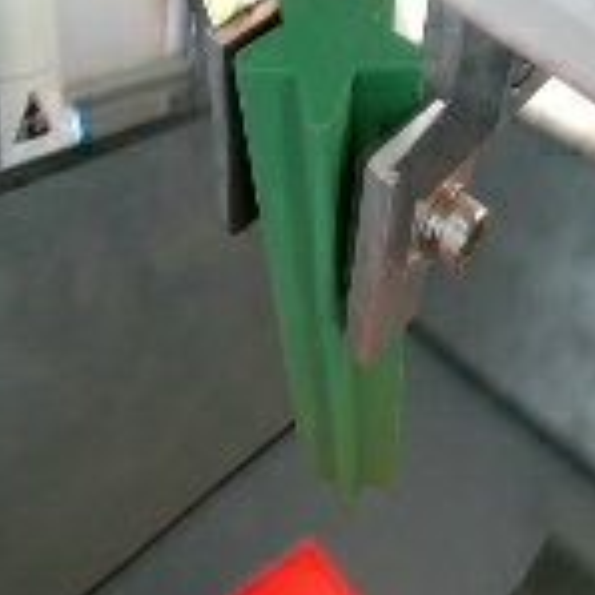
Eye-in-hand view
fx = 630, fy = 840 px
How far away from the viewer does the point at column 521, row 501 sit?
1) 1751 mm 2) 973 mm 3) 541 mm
3) 541 mm

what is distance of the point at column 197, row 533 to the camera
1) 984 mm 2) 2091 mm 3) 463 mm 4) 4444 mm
3) 463 mm

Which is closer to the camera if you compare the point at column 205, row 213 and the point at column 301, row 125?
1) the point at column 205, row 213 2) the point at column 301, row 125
2) the point at column 301, row 125

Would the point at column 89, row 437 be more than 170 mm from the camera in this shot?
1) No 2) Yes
2) Yes

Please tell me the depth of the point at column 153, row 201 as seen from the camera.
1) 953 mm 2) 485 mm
2) 485 mm

